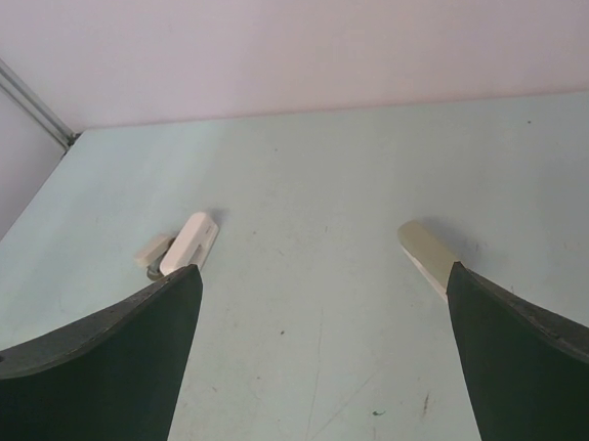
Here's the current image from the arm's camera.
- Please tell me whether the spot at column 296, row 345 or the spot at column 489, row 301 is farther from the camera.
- the spot at column 296, row 345
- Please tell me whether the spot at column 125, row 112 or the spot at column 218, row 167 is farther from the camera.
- the spot at column 125, row 112
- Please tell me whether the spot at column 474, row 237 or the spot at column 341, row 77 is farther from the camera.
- the spot at column 341, row 77
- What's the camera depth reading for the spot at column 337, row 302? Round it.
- 20 inches
